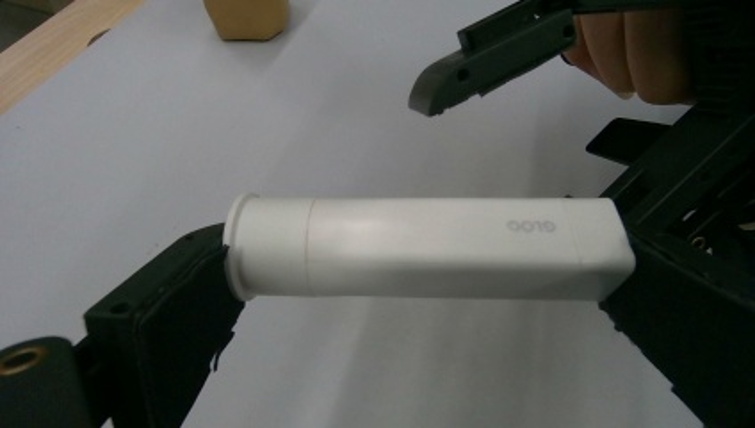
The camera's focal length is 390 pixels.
<question>Before I do anything, I need to know how wide the white tube at column 428, row 246 is.</question>
<answer>around 20 mm</answer>
<question>The length of the white tube at column 428, row 246 is what?</question>
<answer>around 79 mm</answer>
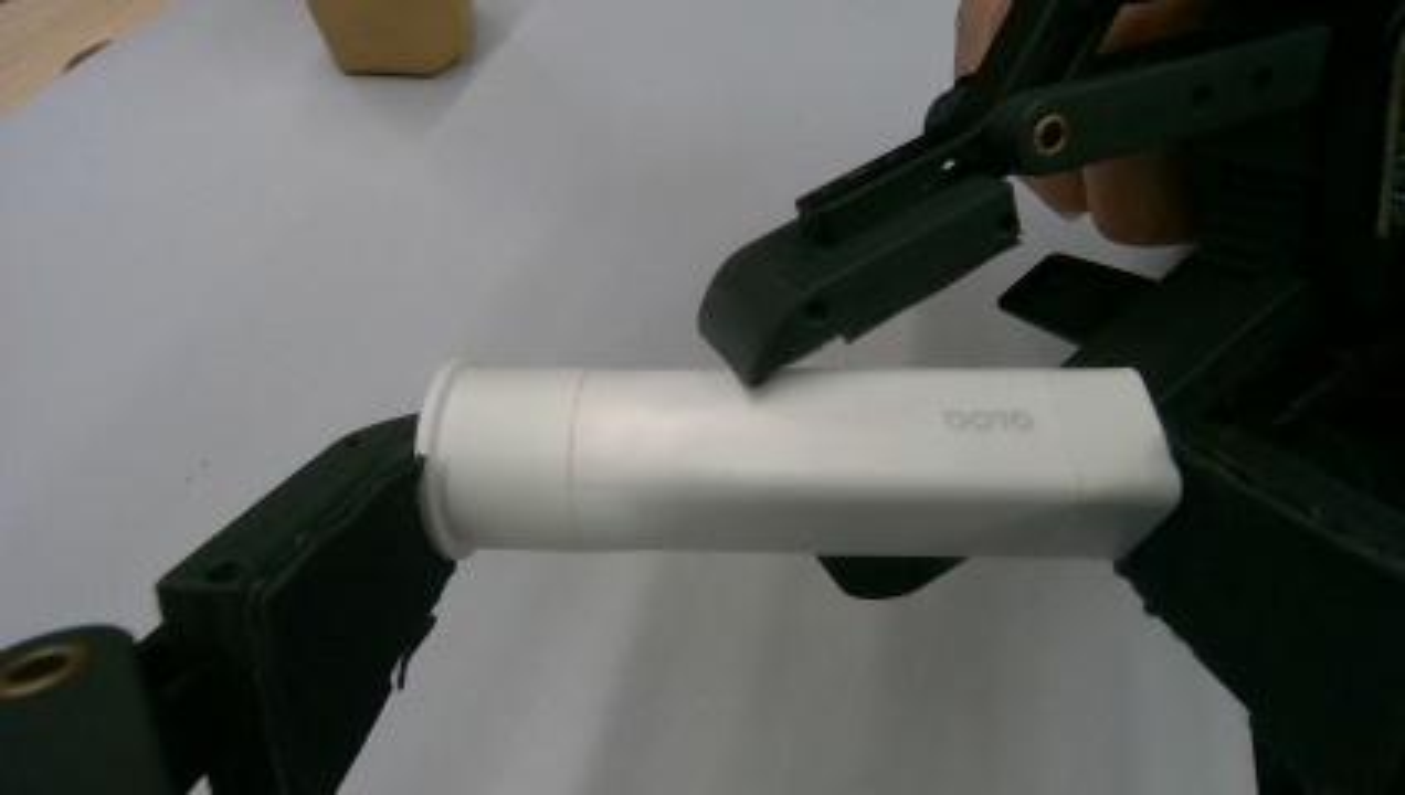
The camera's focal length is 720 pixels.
<question>Before I do anything, I need to know how wide the tube at column 796, row 462 is.</question>
<answer>around 20 mm</answer>
<question>The length of the tube at column 796, row 462 is what?</question>
<answer>around 80 mm</answer>
